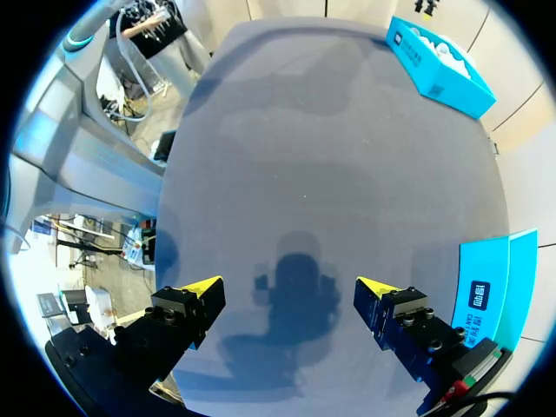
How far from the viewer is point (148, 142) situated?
1.32m

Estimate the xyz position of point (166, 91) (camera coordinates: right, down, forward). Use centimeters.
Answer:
(-149.3, -147.2, 144.9)

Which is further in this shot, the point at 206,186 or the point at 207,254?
the point at 206,186

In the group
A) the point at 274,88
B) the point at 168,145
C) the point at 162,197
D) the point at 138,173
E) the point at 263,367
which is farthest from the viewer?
the point at 168,145

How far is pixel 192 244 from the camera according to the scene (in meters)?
0.30

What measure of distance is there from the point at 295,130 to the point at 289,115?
44 mm

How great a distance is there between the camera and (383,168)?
11.86 inches

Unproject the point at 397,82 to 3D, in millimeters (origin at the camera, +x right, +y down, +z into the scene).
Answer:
(300, -368, 345)

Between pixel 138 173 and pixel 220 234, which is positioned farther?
pixel 138 173

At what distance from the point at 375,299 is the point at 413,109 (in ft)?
1.55

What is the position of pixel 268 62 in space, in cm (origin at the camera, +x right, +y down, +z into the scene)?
(-6.0, -42.1, 38.0)

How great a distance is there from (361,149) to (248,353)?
43.2 cm

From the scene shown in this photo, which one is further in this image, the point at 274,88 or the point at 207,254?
the point at 274,88

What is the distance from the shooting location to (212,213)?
307 mm

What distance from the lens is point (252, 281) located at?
281 millimetres

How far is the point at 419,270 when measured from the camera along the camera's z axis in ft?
0.86

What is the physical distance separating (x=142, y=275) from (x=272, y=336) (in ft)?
4.72

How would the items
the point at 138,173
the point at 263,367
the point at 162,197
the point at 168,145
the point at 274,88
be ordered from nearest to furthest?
the point at 263,367
the point at 162,197
the point at 274,88
the point at 138,173
the point at 168,145

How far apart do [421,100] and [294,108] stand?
363mm

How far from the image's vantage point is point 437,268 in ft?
0.85

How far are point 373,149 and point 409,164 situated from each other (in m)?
0.08

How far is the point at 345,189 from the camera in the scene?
0.981 feet

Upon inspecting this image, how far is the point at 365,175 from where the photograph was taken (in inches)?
11.87
